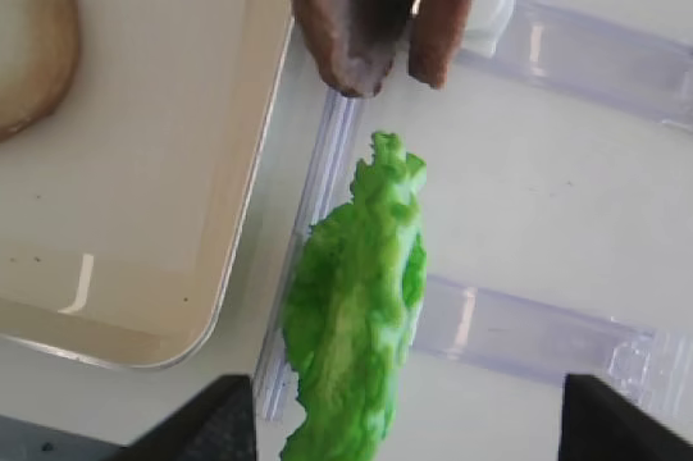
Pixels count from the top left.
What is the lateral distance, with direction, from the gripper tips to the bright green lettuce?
Left by 0.9in

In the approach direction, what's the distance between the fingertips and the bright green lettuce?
3.3in

